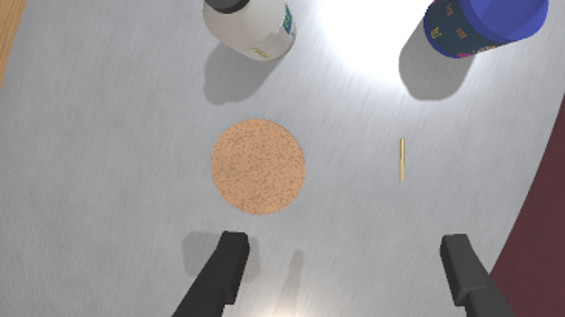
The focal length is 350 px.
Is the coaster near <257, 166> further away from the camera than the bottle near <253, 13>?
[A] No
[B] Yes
B
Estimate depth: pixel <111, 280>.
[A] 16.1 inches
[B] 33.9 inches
A
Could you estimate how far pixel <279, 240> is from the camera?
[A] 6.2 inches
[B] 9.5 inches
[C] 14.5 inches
C
